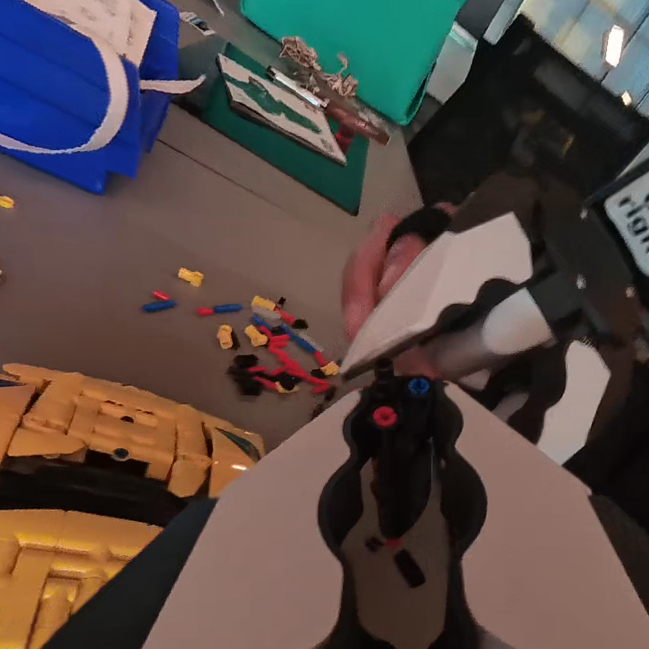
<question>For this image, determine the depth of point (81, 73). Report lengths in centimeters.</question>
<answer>41.8</answer>
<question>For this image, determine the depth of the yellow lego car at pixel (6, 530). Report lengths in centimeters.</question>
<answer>16.1</answer>
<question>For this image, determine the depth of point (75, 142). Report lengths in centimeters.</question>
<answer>44.6</answer>
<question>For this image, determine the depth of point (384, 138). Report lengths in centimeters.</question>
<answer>116.9</answer>
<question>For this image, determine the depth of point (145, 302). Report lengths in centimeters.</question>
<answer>39.5</answer>
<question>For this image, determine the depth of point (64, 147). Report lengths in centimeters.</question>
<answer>44.9</answer>
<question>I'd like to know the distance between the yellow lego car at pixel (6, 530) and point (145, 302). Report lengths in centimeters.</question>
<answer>24.5</answer>
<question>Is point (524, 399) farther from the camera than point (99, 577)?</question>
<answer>yes</answer>
